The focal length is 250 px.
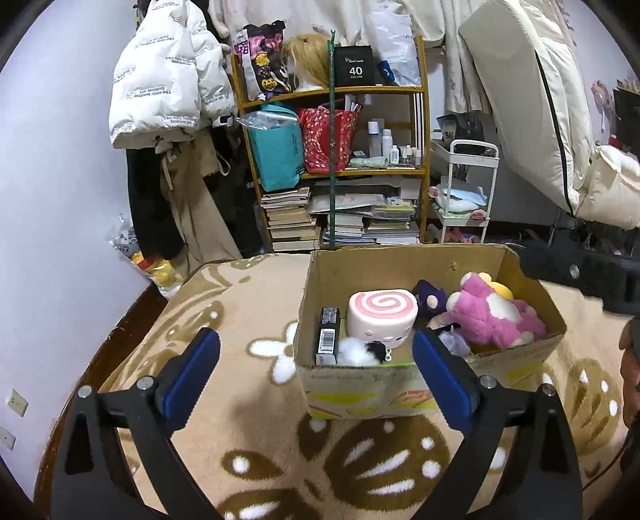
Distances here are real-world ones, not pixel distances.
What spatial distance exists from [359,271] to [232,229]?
89.8 cm

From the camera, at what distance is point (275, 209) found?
0.976 meters

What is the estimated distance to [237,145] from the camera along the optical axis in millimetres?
982

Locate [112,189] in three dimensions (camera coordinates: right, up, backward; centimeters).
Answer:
(-87.7, 30.8, -75.8)

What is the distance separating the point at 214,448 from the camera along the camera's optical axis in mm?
185

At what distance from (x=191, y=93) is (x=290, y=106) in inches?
15.45

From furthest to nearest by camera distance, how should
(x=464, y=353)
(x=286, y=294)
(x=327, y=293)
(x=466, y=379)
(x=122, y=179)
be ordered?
1. (x=122, y=179)
2. (x=286, y=294)
3. (x=327, y=293)
4. (x=464, y=353)
5. (x=466, y=379)

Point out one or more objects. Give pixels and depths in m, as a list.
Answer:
- open cardboard box (404,260): 0.261 m
- wooden shelf (380,173): 0.869 m
- black-and-white fluffy toy (360,350): 0.227 m
- dark purple toy (430,298): 0.229 m
- white trolley (466,192): 0.787 m
- pink swirl-roll squishy (381,314): 0.246 m

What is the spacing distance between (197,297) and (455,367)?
438 millimetres

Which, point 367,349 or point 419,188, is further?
point 419,188

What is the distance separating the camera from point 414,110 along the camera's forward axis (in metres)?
0.859

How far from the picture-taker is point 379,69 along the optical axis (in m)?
0.688

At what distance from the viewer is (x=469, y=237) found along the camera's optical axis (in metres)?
1.075

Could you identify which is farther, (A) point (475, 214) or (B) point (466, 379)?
(A) point (475, 214)

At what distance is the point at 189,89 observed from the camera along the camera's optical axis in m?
0.507

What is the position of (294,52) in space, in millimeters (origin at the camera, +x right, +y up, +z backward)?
(-81, 778, -672)

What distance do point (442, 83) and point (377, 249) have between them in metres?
1.103

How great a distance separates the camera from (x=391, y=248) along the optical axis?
25.5 cm
